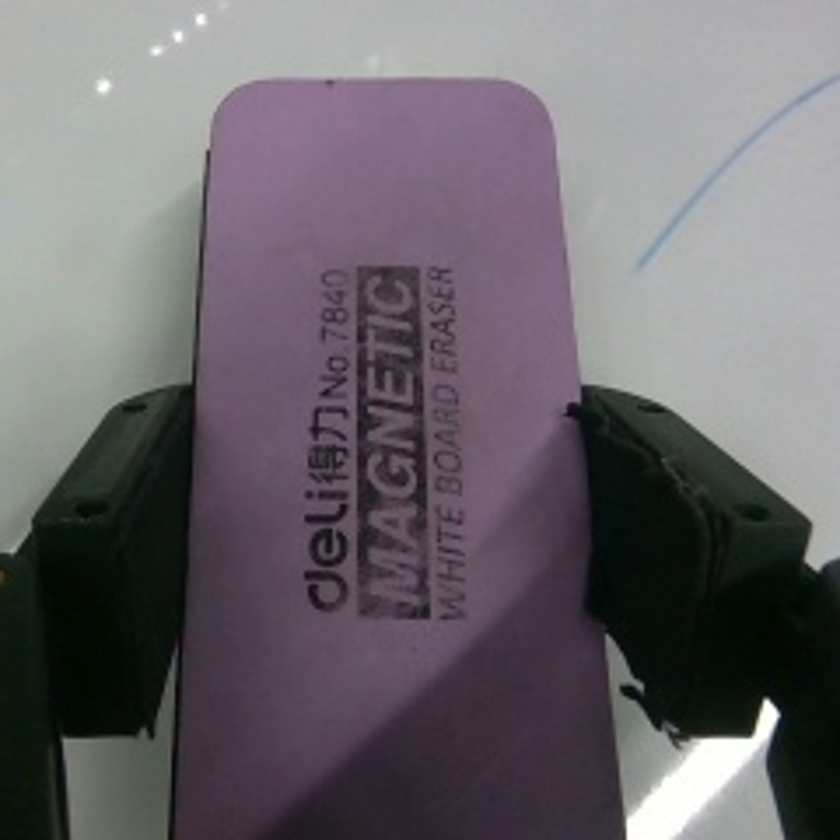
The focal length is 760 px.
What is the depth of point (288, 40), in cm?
15.1
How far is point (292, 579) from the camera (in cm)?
8.2
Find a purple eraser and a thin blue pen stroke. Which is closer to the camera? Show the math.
Purple eraser: at (397, 694), depth ≈ 7.8 cm
Thin blue pen stroke: at (813, 92), depth ≈ 14.1 cm
Compare the depths: 7.8 < 14.1
Closer to the camera: purple eraser
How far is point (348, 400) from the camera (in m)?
0.088
